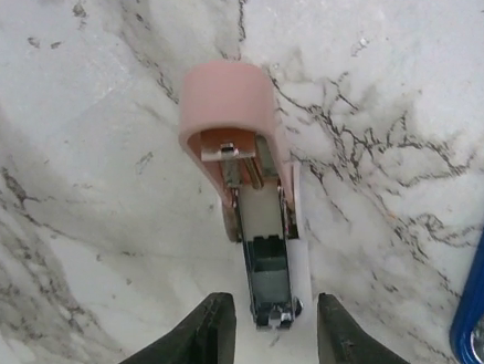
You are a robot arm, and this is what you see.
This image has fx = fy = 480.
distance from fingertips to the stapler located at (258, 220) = 29 mm
